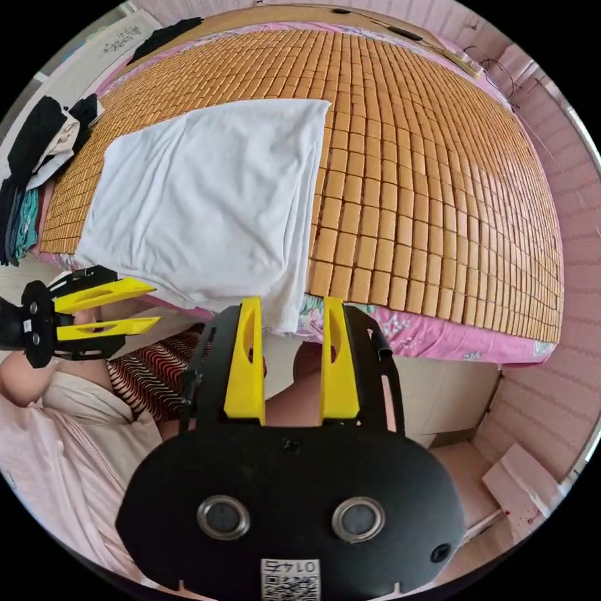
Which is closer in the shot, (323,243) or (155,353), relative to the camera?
(323,243)

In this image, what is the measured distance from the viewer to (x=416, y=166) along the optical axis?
0.21m

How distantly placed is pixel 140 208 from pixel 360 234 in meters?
0.35

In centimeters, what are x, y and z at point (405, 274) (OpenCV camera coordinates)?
(13.4, -3.2, 21.9)

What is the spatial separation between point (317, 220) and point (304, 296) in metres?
0.10

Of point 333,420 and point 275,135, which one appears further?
point 275,135

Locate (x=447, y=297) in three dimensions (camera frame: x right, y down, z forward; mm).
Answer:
(201, -3, 215)

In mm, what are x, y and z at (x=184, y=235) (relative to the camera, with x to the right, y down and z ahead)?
(-160, -90, 224)

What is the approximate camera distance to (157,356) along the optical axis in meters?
0.41

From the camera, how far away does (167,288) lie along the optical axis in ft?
0.78

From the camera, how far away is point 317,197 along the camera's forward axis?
0.22 meters

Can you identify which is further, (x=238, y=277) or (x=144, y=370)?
(x=144, y=370)

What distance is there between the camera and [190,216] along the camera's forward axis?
8.72 inches

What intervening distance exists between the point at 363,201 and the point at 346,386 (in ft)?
0.76

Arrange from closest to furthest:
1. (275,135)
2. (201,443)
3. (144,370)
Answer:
(201,443)
(275,135)
(144,370)

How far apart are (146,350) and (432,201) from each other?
0.71m

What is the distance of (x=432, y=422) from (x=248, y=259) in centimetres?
134.2

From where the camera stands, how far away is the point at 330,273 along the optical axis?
223mm

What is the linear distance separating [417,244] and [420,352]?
16.2 centimetres

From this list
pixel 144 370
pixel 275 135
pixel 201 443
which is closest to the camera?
pixel 201 443

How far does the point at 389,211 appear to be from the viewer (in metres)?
0.22

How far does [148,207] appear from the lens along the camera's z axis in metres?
0.22

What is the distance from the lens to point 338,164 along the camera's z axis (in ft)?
0.70
